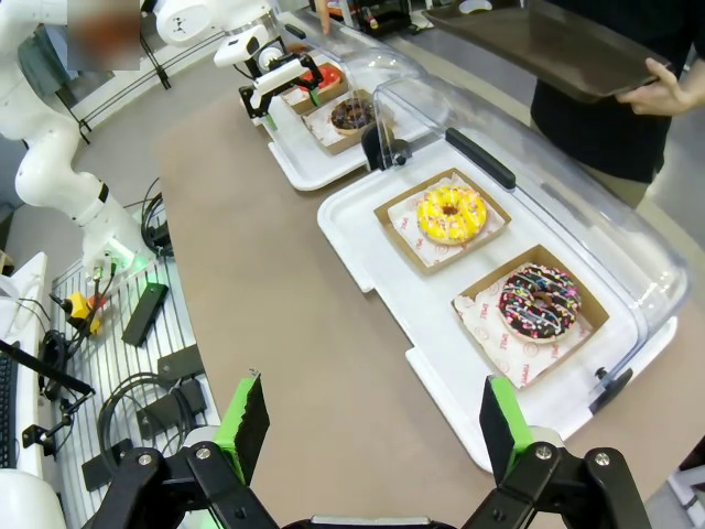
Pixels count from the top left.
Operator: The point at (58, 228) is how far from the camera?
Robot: 231.8 cm
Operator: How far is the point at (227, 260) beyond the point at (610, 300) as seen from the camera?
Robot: 19.0 cm
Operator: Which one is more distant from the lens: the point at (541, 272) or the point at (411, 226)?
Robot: the point at (411, 226)
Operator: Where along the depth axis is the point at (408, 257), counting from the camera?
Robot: 53.1 cm
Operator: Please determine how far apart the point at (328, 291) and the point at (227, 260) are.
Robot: 19.1 cm
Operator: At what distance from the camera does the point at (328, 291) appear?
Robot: 53.8 cm
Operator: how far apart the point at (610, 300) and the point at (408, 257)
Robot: 27.2 cm
